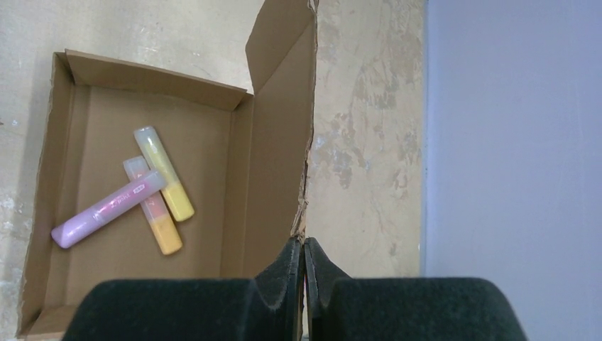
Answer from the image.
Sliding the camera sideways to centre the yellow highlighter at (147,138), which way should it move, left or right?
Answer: left
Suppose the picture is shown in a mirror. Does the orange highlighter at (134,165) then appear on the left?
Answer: no
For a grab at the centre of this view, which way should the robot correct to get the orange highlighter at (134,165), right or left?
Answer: left
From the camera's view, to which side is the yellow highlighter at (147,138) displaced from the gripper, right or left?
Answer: left
